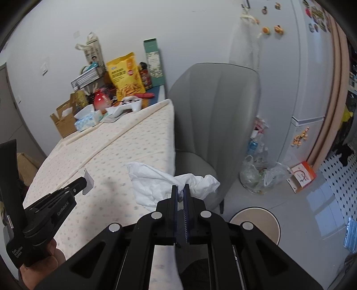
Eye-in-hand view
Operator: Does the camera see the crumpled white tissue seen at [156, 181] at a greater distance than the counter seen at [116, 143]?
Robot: no
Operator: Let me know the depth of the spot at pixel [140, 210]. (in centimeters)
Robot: 23.7 centimeters
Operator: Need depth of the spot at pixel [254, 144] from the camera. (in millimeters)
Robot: 880 millimeters
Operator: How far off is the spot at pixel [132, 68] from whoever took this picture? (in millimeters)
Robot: 671 millimeters
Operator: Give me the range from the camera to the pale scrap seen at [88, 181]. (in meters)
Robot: 0.205 meters
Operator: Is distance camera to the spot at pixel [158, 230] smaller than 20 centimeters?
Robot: yes
